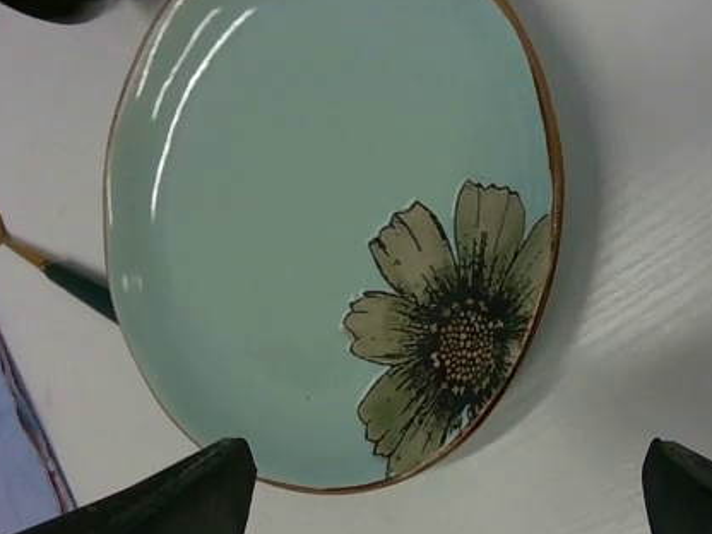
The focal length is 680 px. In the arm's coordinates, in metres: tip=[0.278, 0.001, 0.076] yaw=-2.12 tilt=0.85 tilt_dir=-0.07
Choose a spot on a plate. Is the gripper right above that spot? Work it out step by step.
Plate: pixel (334, 185)
Spot straight below the gripper: (561, 395)
Error right in the picture ≈ -0.088 m
Error up in the picture ≈ 0.073 m
Picture right, in the arm's axes = (cos(yaw), sin(yaw)) = (cos(-2.12), sin(-2.12)) = (-0.522, -0.853)
Picture up, in the arm's axes = (-sin(yaw), cos(yaw)) = (0.853, -0.522)
Move = error right × picture right + error up × picture up = -0.088 × (-0.522, -0.853) + 0.073 × (0.853, -0.522) = (0.108, 0.037) m
Target = tip + move = (0.278, 0.001) + (0.108, 0.037) = (0.386, 0.038) m
Distance to move = √(0.108² + 0.037²) = 0.114 m
Lined up (within 0.02 m)? 0.114 ≥ 0.02, so no
